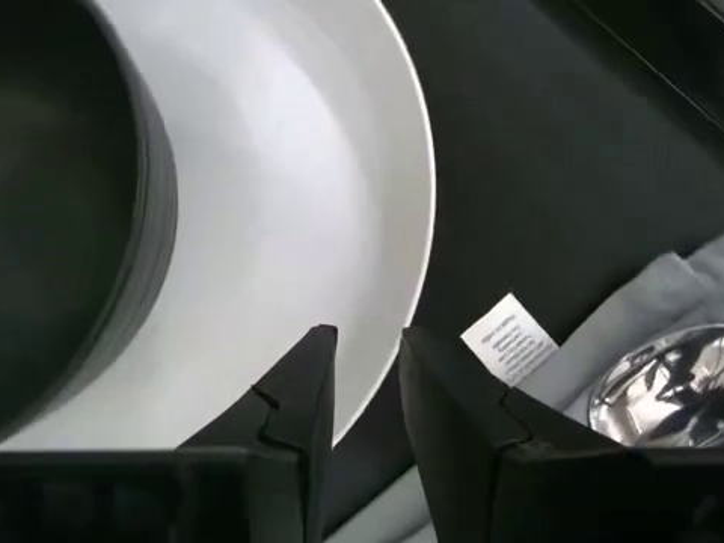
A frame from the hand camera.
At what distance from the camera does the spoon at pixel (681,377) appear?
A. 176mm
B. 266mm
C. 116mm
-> A
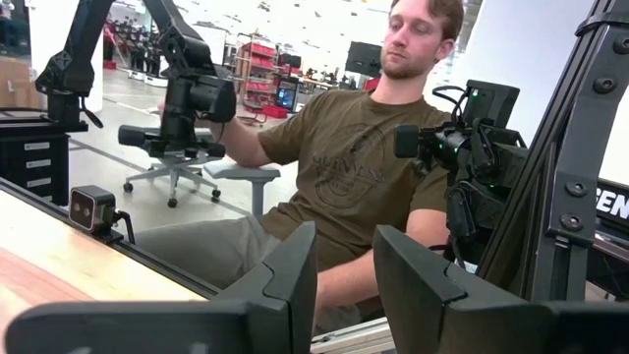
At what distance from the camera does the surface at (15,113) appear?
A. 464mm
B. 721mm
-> B
